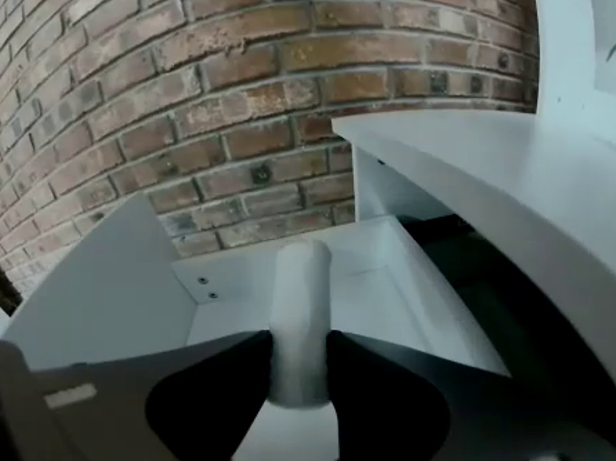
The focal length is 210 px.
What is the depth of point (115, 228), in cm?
17.4
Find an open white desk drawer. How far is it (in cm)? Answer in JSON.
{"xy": [401, 294], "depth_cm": 23.4}
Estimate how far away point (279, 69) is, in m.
0.27
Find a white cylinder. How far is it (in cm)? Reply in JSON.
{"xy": [303, 302], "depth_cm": 9.8}
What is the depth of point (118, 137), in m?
0.28
